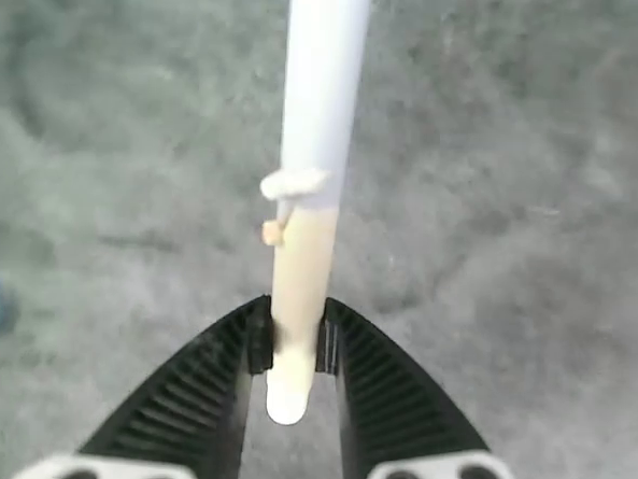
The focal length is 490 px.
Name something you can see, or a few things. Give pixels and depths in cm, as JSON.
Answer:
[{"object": "pale pen", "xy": [322, 118], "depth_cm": 9.9}]

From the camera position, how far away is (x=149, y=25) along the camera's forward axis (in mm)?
156

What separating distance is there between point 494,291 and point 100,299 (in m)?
0.17

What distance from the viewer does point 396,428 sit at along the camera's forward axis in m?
0.09

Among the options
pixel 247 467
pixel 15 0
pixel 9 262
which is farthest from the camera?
pixel 247 467

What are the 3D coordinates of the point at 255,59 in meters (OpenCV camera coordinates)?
(-0.021, -0.059, 0.161)

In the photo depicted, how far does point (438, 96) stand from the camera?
0.16 metres

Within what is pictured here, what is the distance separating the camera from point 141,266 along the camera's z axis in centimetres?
20.0

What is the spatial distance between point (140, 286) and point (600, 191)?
0.18m

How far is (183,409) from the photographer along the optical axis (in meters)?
0.09

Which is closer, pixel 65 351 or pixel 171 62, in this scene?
pixel 171 62

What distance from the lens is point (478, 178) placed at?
177mm

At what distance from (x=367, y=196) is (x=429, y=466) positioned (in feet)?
0.39

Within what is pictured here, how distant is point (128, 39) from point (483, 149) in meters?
0.12

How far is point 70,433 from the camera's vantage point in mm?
247

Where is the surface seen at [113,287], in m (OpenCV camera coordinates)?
(-0.086, 0.020, 0.205)

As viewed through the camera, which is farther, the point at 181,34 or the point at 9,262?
the point at 9,262

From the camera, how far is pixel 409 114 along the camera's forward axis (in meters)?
0.17
